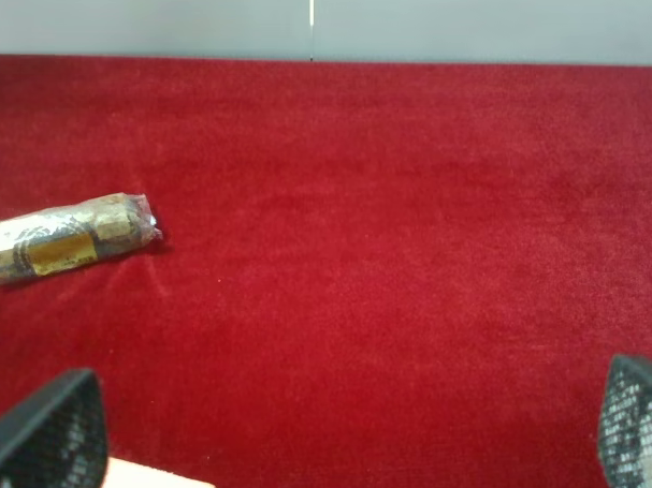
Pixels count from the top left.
> Depth ordering question: the red velvety tablecloth near 416,254 in front of the spot at 604,61 relative to the camera? (yes/no)
Yes.
> I wonder if the spot at 193,428 is further away from the camera than the spot at 650,161. (yes/no)
No.
> Compute the depth of the spot at 423,255 in camera coordinates.
Approximately 48.8 cm.
> How far off is the spot at 20,232 from whoever took this picture?
Approximately 45.6 cm.
> depth of the spot at 614,246
Approximately 50.0 cm.
> Is the spot at 648,219 more than 20 cm from where the picture was taken? (yes/no)
Yes.
> how far is it the spot at 423,255 to the red velvety tablecloth near 416,254
Approximately 0.6 cm.
